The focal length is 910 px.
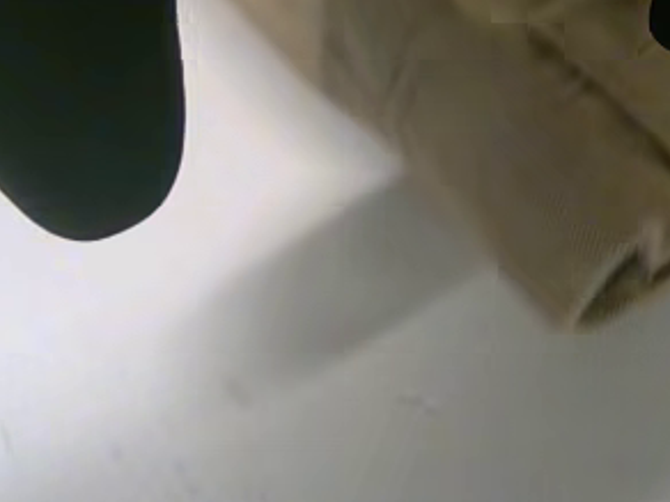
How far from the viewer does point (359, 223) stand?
17.8cm

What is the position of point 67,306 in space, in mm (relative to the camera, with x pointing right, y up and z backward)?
(-48, -10, -178)

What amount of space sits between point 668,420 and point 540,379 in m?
0.025

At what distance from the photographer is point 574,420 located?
6.39 inches

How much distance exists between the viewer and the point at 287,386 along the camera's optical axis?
168mm

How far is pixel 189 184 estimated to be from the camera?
0.605ft

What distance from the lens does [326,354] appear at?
0.170 metres

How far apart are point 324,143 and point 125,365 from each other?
5.6cm

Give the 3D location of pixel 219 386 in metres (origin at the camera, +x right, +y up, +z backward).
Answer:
(-0.020, -0.024, -0.169)

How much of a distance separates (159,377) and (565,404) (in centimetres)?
7.3

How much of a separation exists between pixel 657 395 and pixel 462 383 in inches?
1.42

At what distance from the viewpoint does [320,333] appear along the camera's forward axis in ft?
0.561

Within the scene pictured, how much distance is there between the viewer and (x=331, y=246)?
0.177 meters

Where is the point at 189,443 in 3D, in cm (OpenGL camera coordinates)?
(-2.4, -3.3, -16.7)

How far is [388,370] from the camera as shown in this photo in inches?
6.60

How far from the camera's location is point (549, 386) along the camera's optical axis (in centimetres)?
16.5
